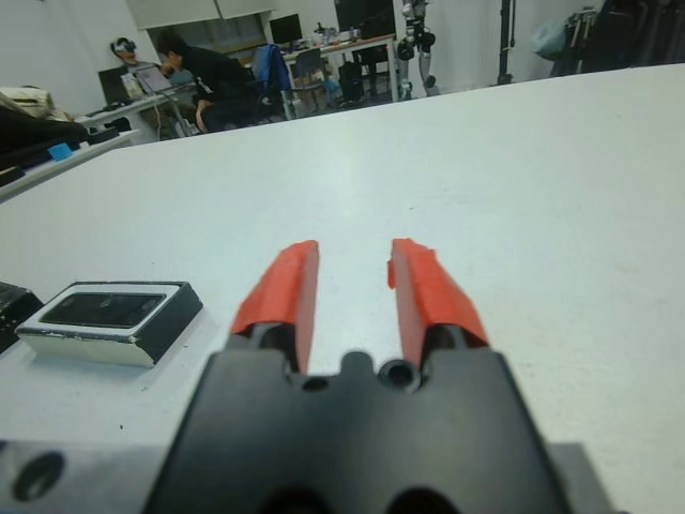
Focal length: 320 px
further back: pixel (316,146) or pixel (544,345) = pixel (316,146)
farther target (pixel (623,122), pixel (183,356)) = pixel (623,122)
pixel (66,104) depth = 220.3 cm
